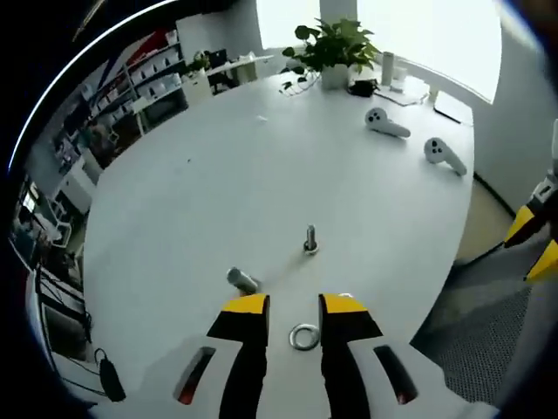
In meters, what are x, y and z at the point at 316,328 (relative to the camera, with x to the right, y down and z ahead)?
(0.031, 0.140, 0.192)

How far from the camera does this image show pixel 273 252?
0.26 meters

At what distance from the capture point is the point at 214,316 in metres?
0.21

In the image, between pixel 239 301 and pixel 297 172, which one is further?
pixel 297 172

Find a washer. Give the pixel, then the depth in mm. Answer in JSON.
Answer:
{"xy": [304, 336], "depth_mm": 188}

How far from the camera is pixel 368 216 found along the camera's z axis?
0.918ft

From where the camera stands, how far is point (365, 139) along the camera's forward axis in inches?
16.19

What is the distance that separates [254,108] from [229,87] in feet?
10.88

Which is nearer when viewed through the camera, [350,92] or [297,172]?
[297,172]

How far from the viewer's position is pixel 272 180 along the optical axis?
348 millimetres

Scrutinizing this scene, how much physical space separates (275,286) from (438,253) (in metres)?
0.26

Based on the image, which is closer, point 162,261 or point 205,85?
point 162,261

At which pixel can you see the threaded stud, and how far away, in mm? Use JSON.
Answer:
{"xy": [310, 238], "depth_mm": 227}

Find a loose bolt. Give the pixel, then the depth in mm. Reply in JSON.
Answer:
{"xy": [241, 279], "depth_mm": 176}

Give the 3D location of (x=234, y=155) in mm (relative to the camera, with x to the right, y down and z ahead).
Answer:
(-136, -137, 412)

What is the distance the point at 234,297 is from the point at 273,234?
0.11 m

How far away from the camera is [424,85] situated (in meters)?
0.92

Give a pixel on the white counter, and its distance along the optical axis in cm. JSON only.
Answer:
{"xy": [218, 167], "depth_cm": 39.5}

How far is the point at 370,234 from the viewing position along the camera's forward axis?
10.28 inches

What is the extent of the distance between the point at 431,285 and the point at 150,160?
0.81 m

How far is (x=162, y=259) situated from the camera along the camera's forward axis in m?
0.26
